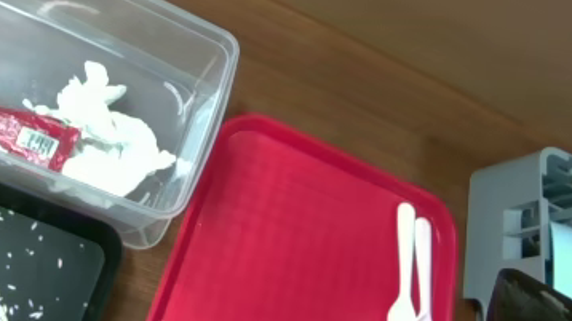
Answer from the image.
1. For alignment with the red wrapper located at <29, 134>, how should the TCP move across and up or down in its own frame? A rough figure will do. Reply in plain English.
In the gripper's frame, pointing the fingers straight at the red wrapper located at <29, 134> calls for a shift of 18 cm left and 14 cm down.
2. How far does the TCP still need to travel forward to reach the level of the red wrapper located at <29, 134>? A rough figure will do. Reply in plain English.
Depth-wise, along the approach, the red wrapper located at <29, 134> lies in front of the fingers by 32 cm.
